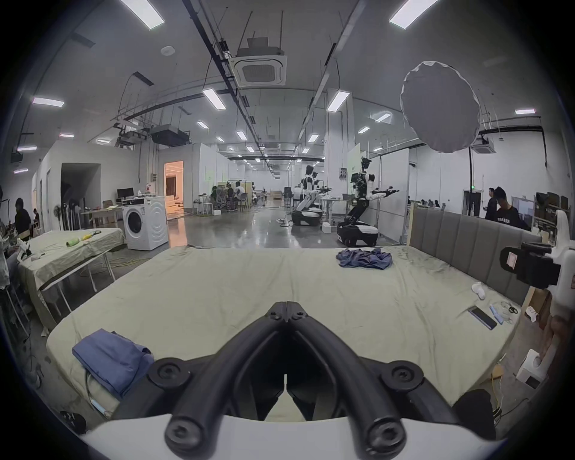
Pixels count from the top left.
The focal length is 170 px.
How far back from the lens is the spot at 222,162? Around 739.2 centimeters.
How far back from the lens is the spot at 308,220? Around 428.6 centimeters.
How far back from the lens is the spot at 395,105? Around 504.8 centimeters.
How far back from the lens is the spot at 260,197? Around 785.2 centimeters.
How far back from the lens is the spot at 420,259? Around 93.3 centimeters.
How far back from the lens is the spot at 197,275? Around 72.1 centimeters.
